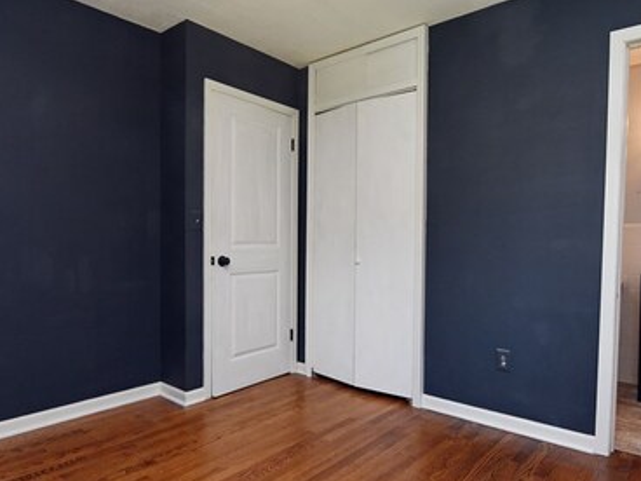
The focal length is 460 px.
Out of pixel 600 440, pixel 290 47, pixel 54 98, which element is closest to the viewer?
pixel 600 440

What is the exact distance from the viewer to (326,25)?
3.12 metres

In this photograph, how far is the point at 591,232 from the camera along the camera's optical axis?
8.06 ft

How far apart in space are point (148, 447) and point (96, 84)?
226 centimetres

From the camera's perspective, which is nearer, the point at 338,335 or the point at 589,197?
the point at 589,197

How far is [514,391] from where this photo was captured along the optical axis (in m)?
2.68

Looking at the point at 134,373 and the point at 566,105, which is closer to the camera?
the point at 566,105

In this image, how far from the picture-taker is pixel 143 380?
3.19m

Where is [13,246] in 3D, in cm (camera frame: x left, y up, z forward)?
(176, -4, 261)

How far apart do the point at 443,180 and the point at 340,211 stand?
2.82ft

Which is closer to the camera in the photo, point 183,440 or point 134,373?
point 183,440

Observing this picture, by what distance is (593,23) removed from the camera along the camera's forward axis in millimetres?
2485

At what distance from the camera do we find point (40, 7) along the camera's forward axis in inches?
108

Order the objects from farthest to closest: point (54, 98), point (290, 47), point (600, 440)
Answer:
point (290, 47), point (54, 98), point (600, 440)

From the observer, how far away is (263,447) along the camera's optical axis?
8.02ft

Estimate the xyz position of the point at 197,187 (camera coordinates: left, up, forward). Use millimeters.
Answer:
(849, 358, 3164)

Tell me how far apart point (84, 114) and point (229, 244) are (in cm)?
125

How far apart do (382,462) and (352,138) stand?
2248 mm

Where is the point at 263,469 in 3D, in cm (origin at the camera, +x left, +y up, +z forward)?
(28, -114, 220)

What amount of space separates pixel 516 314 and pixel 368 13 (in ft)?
6.85

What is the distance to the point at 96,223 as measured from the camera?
9.73 feet

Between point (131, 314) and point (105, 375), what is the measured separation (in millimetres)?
427

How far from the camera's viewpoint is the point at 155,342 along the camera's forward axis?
3.26 m
